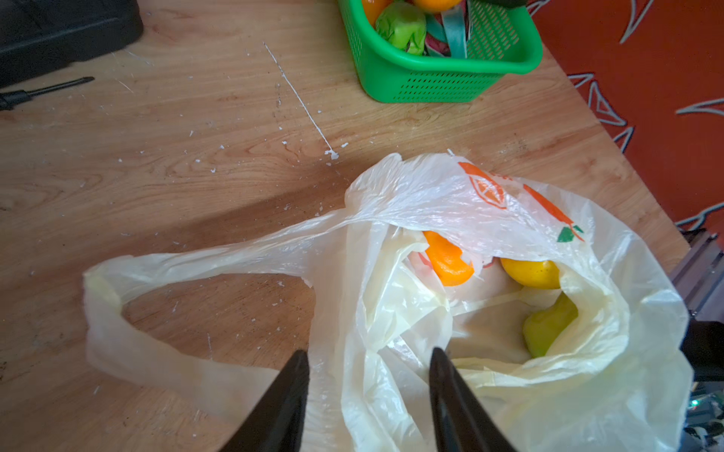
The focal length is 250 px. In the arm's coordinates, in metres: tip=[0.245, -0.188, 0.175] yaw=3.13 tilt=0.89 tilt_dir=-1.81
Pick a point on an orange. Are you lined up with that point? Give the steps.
Orange: pixel (453, 270)
Where the gripper would land if lowered straight down: (318, 345)
Offset right in the picture ≈ 0.119 m
Offset up in the picture ≈ 0.061 m
Picture right, in the arm's axes = (cos(yaw), sin(yaw)) = (cos(3.13), sin(3.13)) = (-1.000, 0.012)
Picture up, in the arm's axes = (-sin(yaw), cos(yaw)) = (-0.012, -1.000)
Move = offset right * picture right + offset up * picture up = 0.119 * (-1.000, 0.012) + 0.061 * (-0.012, -1.000) = (-0.120, -0.060) m
Target = tip + move = (0.245, -0.188) + (-0.120, -0.060) = (0.125, -0.248) m
Distance to move = sqrt((-0.120)^2 + (-0.060)^2) = 0.134 m
Lined up (within 0.02 m)? 0.134 >= 0.02, so no
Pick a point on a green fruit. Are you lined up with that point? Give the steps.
Green fruit: pixel (546, 322)
Where the gripper would land if lowered straight down: (318, 345)
Offset right in the picture ≈ 0.236 m
Offset up in the picture ≈ 0.018 m
Picture right, in the arm's axes = (cos(yaw), sin(yaw)) = (cos(3.13), sin(3.13)) = (-1.000, 0.012)
Picture up, in the arm's axes = (-sin(yaw), cos(yaw)) = (-0.012, -1.000)
Move = offset right * picture right + offset up * picture up = 0.236 * (-1.000, 0.012) + 0.018 * (-0.012, -1.000) = (-0.236, -0.015) m
Target = tip + move = (0.245, -0.188) + (-0.236, -0.015) = (0.009, -0.203) m
Distance to move = sqrt((-0.236)^2 + (-0.015)^2) = 0.236 m
Lined up (within 0.02 m)? 0.236 >= 0.02, so no
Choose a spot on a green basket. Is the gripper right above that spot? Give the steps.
Green basket: pixel (398, 76)
Where the gripper would land if lowered straight down: (318, 345)
Offset right in the picture ≈ 0.065 m
Offset up in the picture ≈ 0.265 m
Picture right, in the arm's axes = (cos(yaw), sin(yaw)) = (cos(3.13), sin(3.13)) = (-1.000, 0.012)
Picture up, in the arm's axes = (-sin(yaw), cos(yaw)) = (-0.012, -1.000)
Move = offset right * picture right + offset up * picture up = 0.065 * (-1.000, 0.012) + 0.265 * (-0.012, -1.000) = (-0.068, -0.264) m
Target = tip + move = (0.245, -0.188) + (-0.068, -0.264) = (0.177, -0.452) m
Distance to move = sqrt((-0.068)^2 + (-0.264)^2) = 0.273 m
Lined up (within 0.02 m)? 0.273 >= 0.02, so no
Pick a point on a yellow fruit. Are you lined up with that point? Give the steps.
Yellow fruit: pixel (536, 275)
Where the gripper would land if lowered straight down: (318, 345)
Offset right in the picture ≈ 0.209 m
Offset up in the picture ≈ 0.058 m
Picture right, in the arm's axes = (cos(yaw), sin(yaw)) = (cos(3.13), sin(3.13)) = (-1.000, 0.012)
Picture up, in the arm's axes = (-sin(yaw), cos(yaw)) = (-0.012, -1.000)
Move = offset right * picture right + offset up * picture up = 0.209 * (-1.000, 0.012) + 0.058 * (-0.012, -1.000) = (-0.210, -0.055) m
Target = tip + move = (0.245, -0.188) + (-0.210, -0.055) = (0.035, -0.243) m
Distance to move = sqrt((-0.210)^2 + (-0.055)^2) = 0.217 m
Lined up (within 0.02 m)? 0.217 >= 0.02, so no
